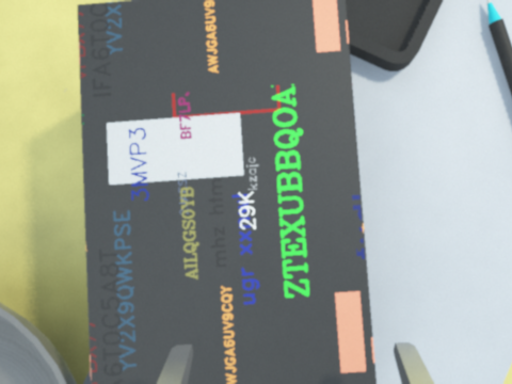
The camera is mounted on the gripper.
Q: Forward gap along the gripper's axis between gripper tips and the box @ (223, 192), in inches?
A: 2.0
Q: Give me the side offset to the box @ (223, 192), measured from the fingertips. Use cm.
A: left 2.7
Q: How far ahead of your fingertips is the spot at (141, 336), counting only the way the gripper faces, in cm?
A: 2.1
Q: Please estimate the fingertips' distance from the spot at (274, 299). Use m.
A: 0.029
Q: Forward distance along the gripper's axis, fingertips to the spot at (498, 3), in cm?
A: 17.2
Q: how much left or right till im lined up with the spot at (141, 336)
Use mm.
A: left 60
